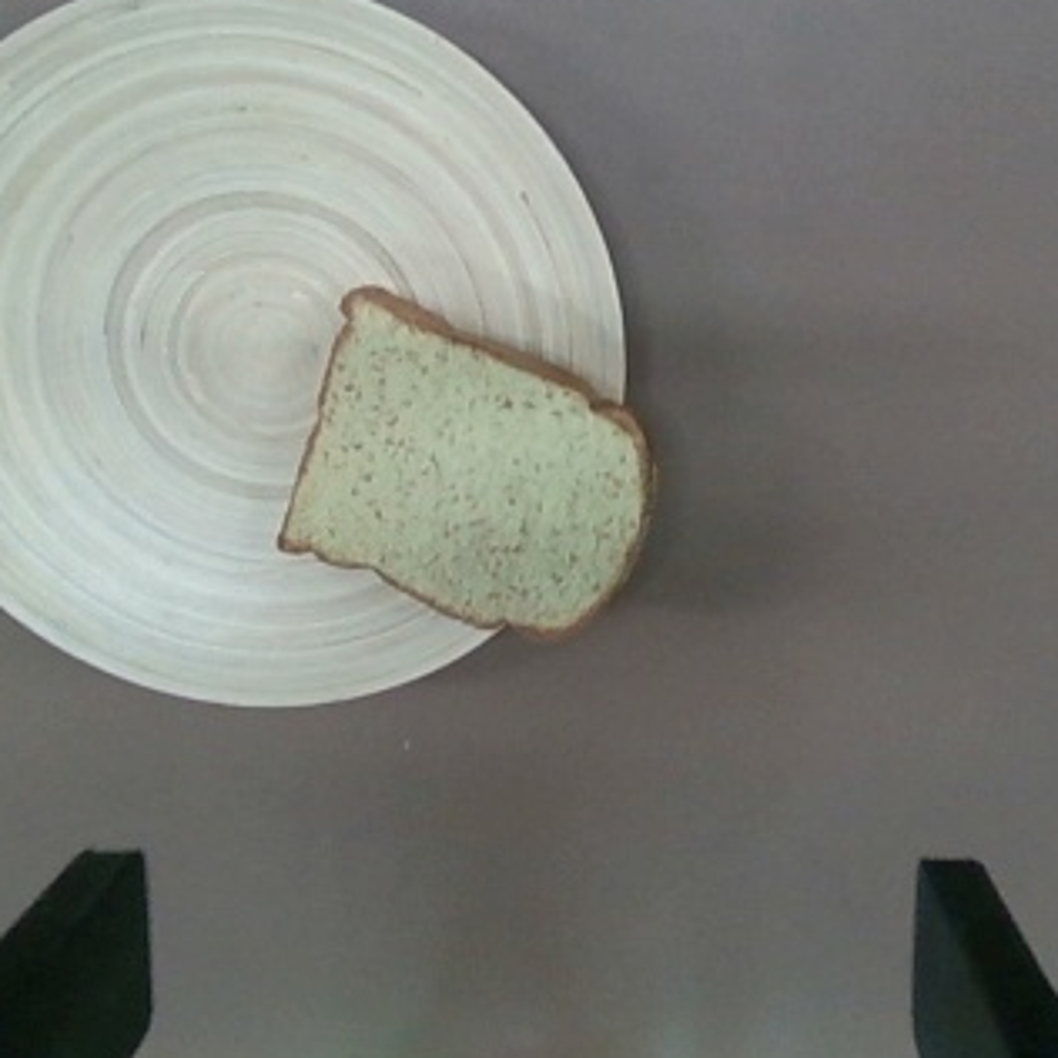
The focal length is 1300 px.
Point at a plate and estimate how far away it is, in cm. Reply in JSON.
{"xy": [128, 225], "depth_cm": 51.9}
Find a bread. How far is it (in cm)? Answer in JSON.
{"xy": [470, 477], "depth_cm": 51.4}
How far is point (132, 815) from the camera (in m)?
0.607
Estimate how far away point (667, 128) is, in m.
0.525
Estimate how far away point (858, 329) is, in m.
0.548
